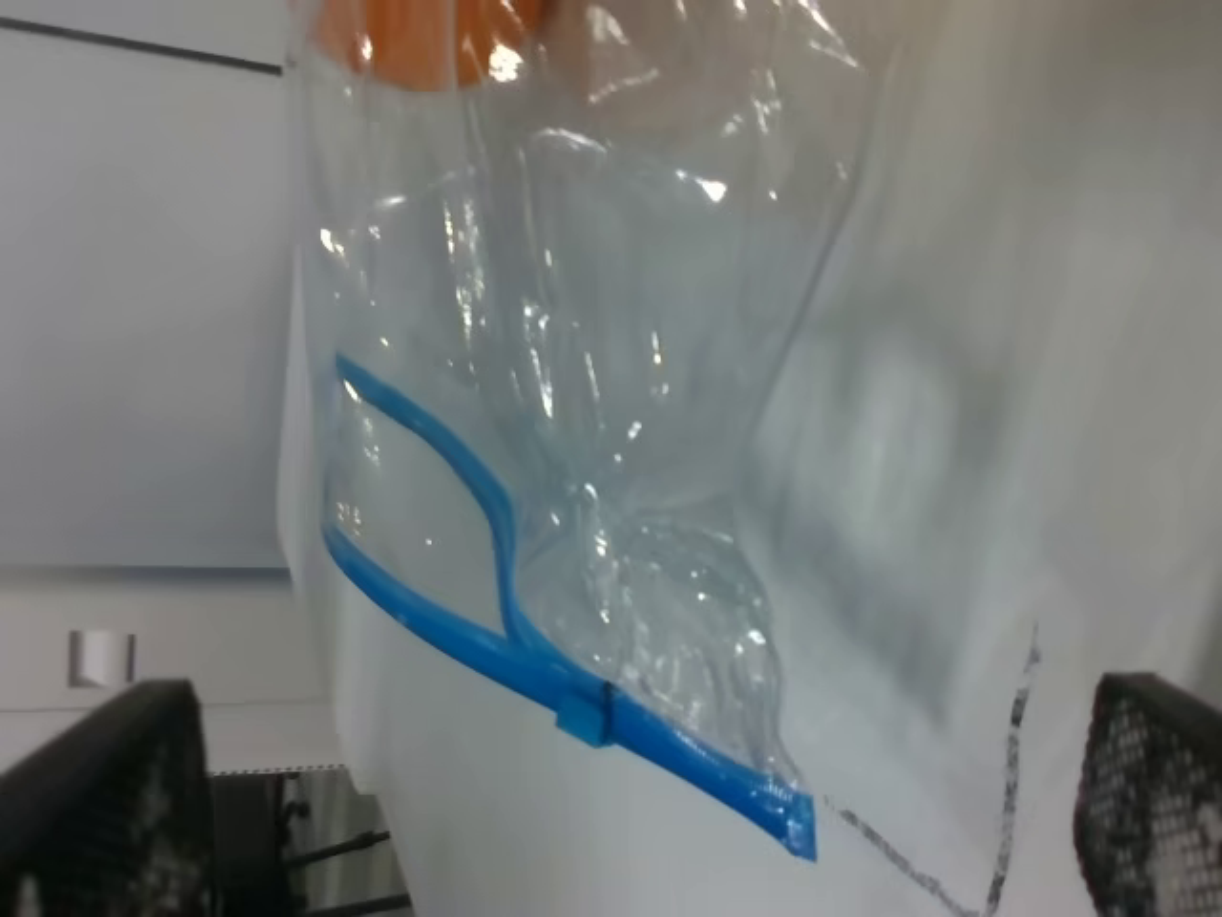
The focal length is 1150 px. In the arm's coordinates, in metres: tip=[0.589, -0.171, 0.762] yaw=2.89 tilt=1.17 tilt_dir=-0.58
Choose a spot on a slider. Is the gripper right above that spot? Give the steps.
Slider: pixel (583, 715)
Spot straight below the gripper: (1082, 691)
Offset right in the picture ≈ -0.069 m
Offset up in the picture ≈ -0.019 m
Picture right, in the arm's axes = (cos(yaw), sin(yaw)) = (cos(2.89), sin(2.89)) = (-0.969, 0.249)
Picture up, in the arm's axes = (-sin(yaw), cos(yaw)) = (-0.249, -0.969)
Move = offset right × picture right + offset up × picture up = -0.069 × (-0.969, 0.249) + (-0.019) × (-0.249, -0.969) = (0.072, 0.001) m
New position = tip + move = (0.589, -0.171) + (0.072, 0.001) = (0.661, -0.170) m
Distance to move = √(0.072² + 0.001²) = 0.072 m
Lined up (within 0.02 m)? 0.072 ≥ 0.02, so no
